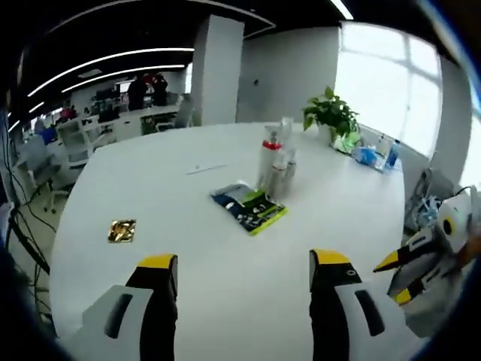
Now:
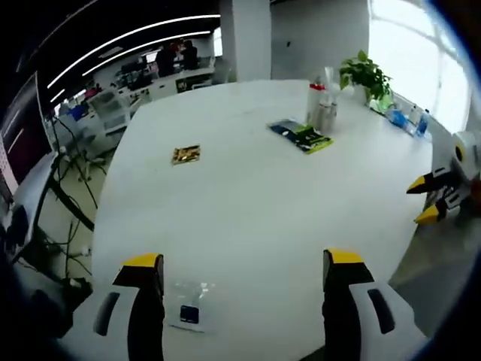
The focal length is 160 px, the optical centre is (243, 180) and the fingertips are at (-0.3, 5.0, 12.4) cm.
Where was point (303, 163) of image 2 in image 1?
[245, 248]
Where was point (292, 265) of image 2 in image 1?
out of view
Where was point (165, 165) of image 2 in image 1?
[102, 241]
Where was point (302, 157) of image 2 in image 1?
[245, 240]
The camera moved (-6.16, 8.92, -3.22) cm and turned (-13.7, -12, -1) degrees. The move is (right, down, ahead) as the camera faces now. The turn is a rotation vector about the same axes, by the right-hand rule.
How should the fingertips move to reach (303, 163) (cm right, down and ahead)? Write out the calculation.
In image 1: (245, 248)
Lens distortion: too large to triangulate
Depth by eye ~ 30.1 cm
Right of the camera ~ 12.0 cm
Down from the camera ~ -3.4 cm
Offset = (right, down, depth) - fingertips = (12.0, -3.4, 30.1) - (-0.3, 5.0, 12.4) = (12.3, -8.4, 17.7) cm
Between the fingers? no
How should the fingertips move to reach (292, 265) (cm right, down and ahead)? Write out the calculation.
In image 1: out of view, so can't triangulate
Depth by eye ~ 16.8 cm
Right of the camera ~ 6.0 cm
Down from the camera ~ 10.3 cm
Offset = (right, down, depth) - fingertips = (6.0, 10.3, 16.8) - (-0.3, 5.0, 12.4) = (6.3, 5.3, 4.4) cm
Between the fingers? no
